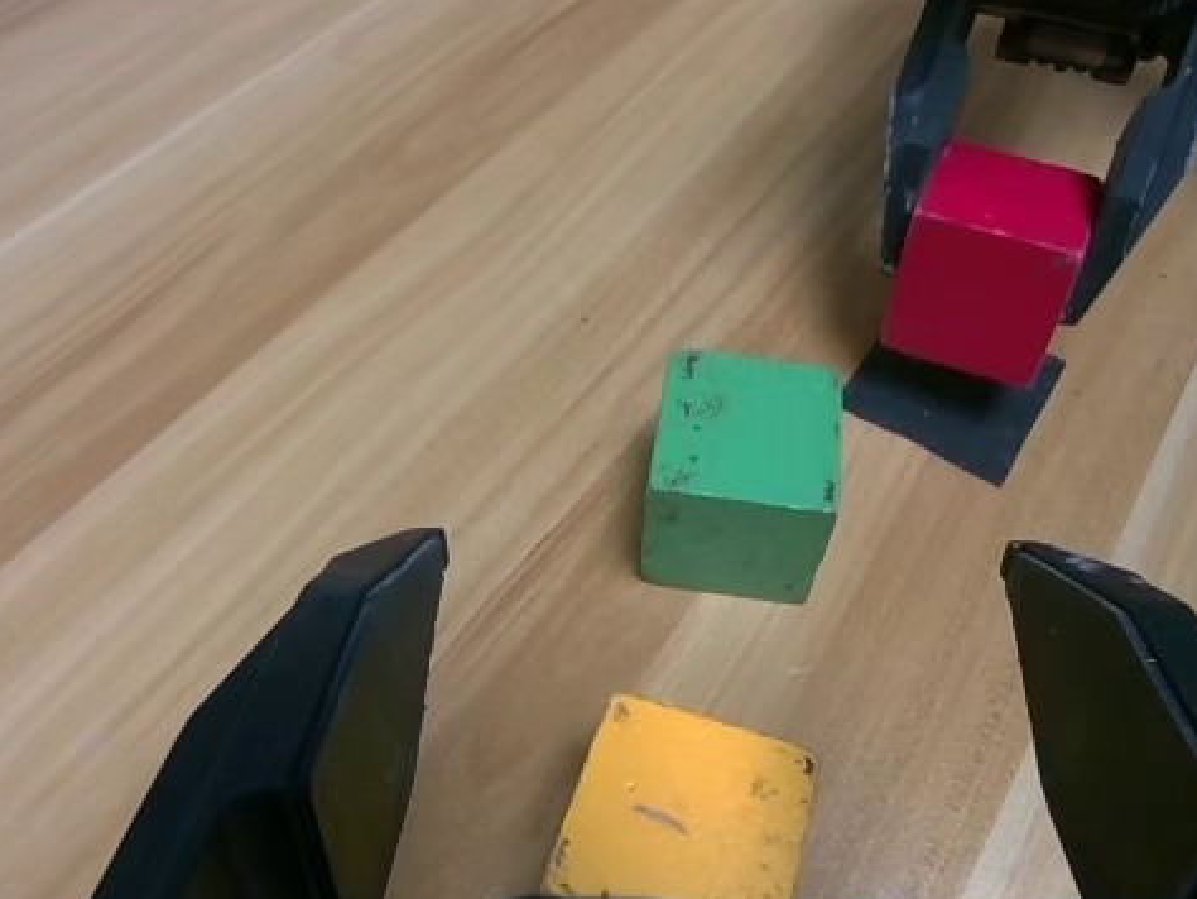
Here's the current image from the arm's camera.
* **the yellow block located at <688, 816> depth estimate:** 0.16m
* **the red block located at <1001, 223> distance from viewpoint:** 0.22m
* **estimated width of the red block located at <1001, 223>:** 0.04m
